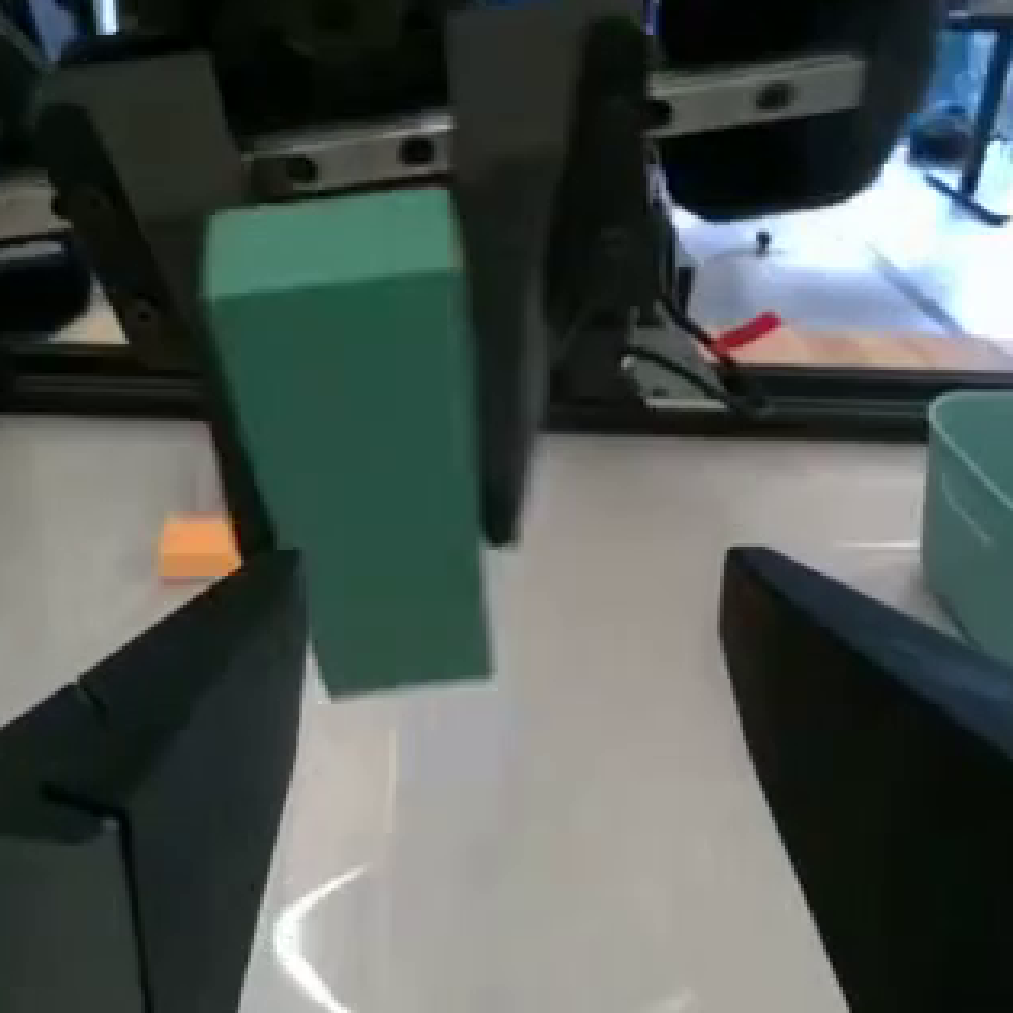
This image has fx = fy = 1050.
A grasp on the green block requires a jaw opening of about 0.025 m.
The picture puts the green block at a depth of 0.103 m.
